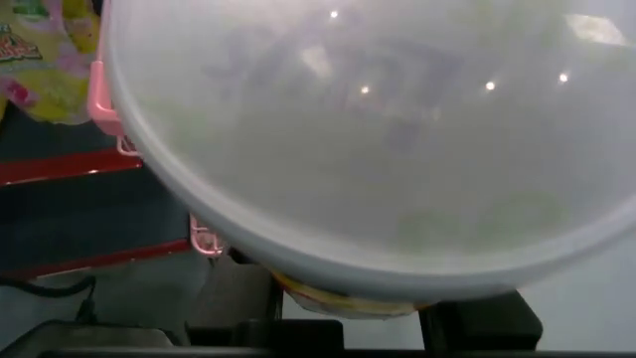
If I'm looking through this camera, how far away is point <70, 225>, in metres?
0.858 m.

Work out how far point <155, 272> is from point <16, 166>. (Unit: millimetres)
521 mm.

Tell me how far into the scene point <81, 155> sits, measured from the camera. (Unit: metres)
0.535 m.

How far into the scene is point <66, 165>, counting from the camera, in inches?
21.1 in.

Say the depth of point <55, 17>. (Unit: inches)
16.3 in.

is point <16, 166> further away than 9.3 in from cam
Yes.

